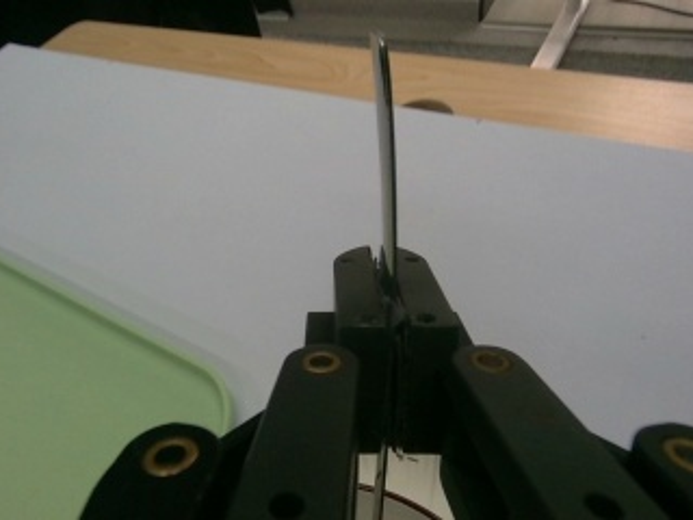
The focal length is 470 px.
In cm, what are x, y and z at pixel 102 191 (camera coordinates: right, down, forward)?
(-18.8, -5.3, 35.6)

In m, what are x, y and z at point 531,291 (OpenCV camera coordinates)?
(0.094, 0.016, 0.242)

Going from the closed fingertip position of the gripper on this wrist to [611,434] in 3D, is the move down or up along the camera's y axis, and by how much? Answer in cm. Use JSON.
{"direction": "down", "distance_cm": 6.4}

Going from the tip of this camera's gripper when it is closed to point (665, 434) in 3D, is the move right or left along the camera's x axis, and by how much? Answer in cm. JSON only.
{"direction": "right", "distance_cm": 3.4}

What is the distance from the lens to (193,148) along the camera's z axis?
0.368 m

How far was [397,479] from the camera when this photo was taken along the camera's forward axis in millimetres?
200

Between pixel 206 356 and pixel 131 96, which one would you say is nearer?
pixel 206 356

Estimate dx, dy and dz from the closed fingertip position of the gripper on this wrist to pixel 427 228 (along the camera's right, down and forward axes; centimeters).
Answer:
(4.1, -2.7, 16.4)

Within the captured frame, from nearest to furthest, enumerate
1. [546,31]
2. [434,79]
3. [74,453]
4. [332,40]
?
[74,453] < [434,79] < [546,31] < [332,40]

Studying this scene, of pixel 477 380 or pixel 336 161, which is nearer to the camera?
pixel 477 380

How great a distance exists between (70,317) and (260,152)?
0.169 metres

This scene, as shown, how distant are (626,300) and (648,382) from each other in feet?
0.137

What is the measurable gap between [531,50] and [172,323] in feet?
4.985

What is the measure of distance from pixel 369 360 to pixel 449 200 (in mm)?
220

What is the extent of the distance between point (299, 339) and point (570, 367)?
5.16 inches

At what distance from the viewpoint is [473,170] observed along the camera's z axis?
29.8cm

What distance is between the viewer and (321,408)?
0.204 feet

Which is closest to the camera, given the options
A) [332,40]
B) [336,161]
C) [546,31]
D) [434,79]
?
[336,161]

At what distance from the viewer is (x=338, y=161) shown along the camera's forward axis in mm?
327

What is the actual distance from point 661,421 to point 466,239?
12.3 cm

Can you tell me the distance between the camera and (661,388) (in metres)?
0.204

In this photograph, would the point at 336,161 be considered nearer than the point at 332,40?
Yes

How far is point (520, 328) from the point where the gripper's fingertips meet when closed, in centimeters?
14.4

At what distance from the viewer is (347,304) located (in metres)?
0.088

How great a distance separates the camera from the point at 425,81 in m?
0.398

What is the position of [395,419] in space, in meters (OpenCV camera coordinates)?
(0.009, 0.029, 0.085)

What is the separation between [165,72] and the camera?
17.77 inches
